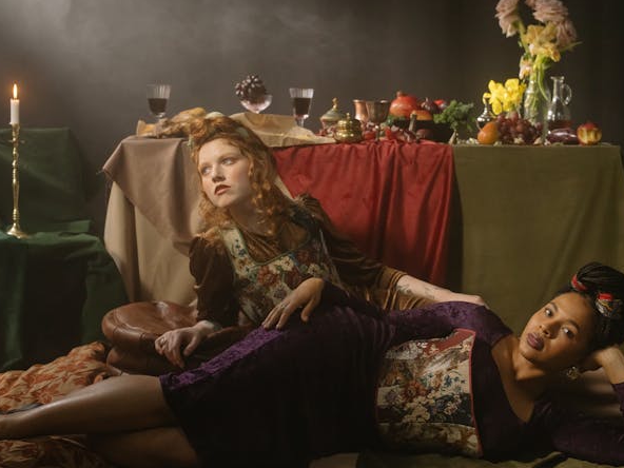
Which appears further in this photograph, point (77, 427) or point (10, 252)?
point (10, 252)

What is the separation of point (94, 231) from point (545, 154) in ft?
6.48

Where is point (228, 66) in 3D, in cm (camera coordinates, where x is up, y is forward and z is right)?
(82, 441, -41)

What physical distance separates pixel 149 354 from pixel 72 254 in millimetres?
962

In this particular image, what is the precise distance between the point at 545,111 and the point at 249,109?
1.19 m

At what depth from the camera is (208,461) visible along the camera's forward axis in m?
2.18

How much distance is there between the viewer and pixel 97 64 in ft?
14.4

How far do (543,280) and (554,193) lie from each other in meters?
0.32

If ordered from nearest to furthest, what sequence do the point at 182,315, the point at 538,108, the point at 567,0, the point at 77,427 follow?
the point at 77,427 → the point at 182,315 → the point at 538,108 → the point at 567,0

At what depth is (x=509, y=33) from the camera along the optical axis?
3.66 m

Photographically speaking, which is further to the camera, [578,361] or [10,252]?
[10,252]

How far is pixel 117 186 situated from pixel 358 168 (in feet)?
2.84

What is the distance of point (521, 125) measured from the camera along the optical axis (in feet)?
10.8

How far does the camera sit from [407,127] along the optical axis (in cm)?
338

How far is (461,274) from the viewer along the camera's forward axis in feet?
10.5

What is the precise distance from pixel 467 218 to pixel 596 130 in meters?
0.60

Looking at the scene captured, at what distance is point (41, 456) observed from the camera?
2153mm

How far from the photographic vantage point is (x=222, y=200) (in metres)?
2.68

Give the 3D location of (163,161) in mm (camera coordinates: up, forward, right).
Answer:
(252, 3144, -516)

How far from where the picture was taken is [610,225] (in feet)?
10.5

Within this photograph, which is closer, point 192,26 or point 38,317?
point 38,317

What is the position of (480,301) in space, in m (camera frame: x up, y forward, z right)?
(-0.19, 2.54, 0.48)

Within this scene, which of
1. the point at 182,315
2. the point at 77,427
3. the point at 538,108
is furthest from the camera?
the point at 538,108
